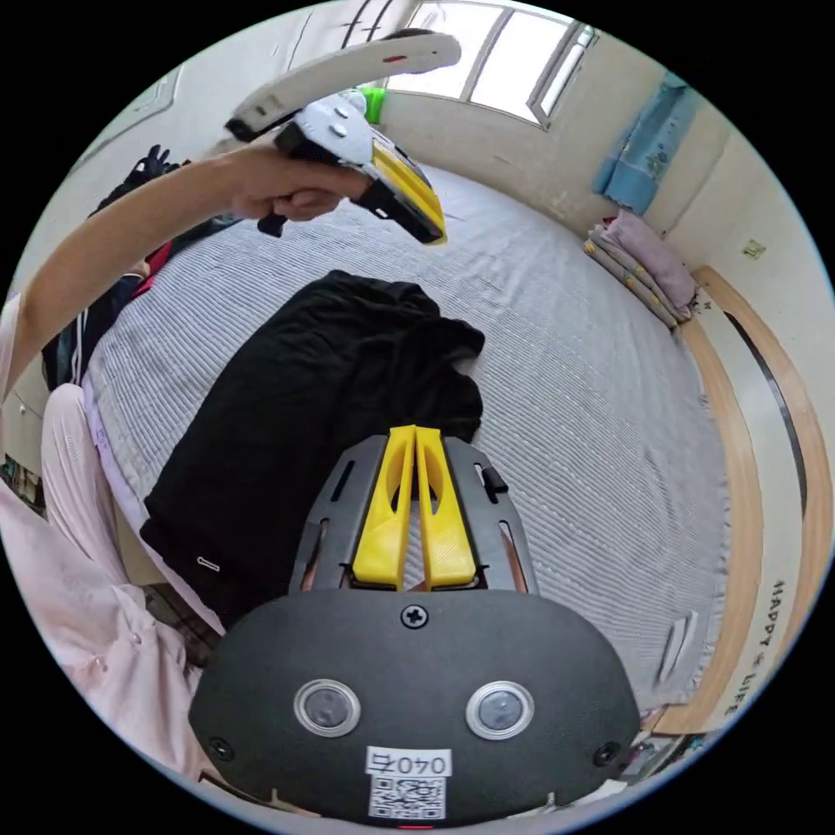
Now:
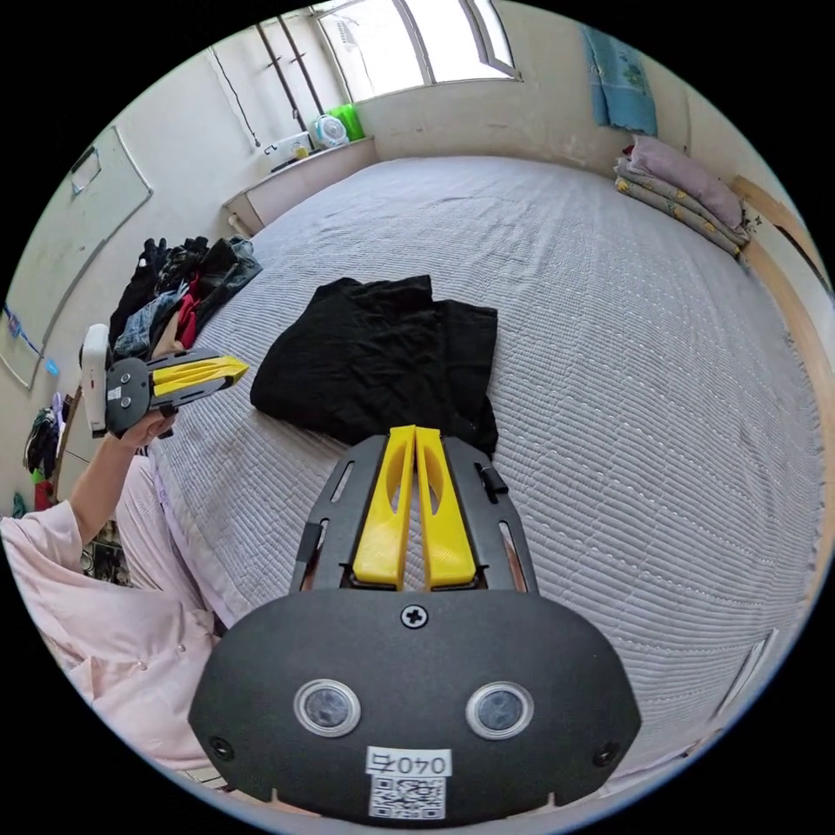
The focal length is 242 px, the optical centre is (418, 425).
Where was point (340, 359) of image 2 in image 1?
[349, 326]
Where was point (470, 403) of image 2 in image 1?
[458, 388]
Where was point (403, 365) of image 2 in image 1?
[406, 346]
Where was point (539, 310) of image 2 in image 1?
[508, 332]
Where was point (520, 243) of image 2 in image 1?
[499, 275]
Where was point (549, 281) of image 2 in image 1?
[518, 312]
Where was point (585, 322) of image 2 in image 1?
[540, 350]
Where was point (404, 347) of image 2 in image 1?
[408, 332]
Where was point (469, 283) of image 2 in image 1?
[458, 294]
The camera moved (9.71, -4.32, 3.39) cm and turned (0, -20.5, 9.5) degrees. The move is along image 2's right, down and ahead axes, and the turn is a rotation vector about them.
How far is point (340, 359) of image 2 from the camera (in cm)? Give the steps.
Match in image 1: (349, 326)
Lens distortion: small
Without the rotation = (349, 326) rotated by (0, 20.5, -9.5) degrees = (422, 336)
Shift in x = 422 - 340 = 82 px
Pixels from centre = 422 - 418 = 4 px
Depth = (focal length * move right - pixels from centre * move ahead) / shift = (242 * 9.71 - 4 * 3.39) / 82 = (2349.82 - 13.56) / 82 = 2336.26 / 82 = 28.5 cm
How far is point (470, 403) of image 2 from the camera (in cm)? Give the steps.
Match in image 1: (458, 388)
Lens distortion: small
Without the rotation = (458, 388) rotated by (0, 20.5, -9.5) degrees = (548, 368)
Shift in x = 548 - 470 = 78 px
Pixels from centre = 548 - 418 = 130 px
Depth = (focal length * move right - pixels from centre * move ahead) / shift = (242 * 9.71 - 130 * 3.39) / 78 = (2349.82 - 440.7) / 78 = 1909.12 / 78 = 24.5 cm
